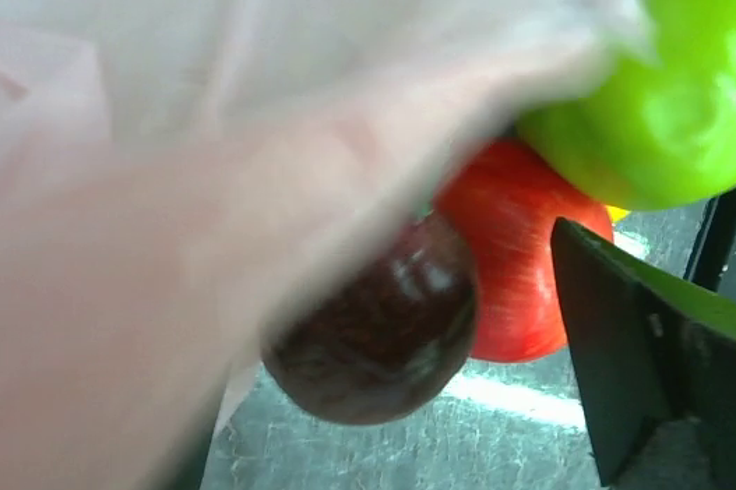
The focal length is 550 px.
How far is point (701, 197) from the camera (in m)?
0.14
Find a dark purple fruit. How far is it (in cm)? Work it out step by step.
Location: (381, 346)
Endpoints: (307, 411), (474, 264)
Apparent span = √((474 - 307)² + (411 - 264)²) = 222 px
True span ≈ 5.7 cm
Distance from the camera = focal length × true span / apparent span = 550 × 5.7 / 222 = 14.1 cm
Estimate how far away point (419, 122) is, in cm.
13.6
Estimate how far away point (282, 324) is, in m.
0.14
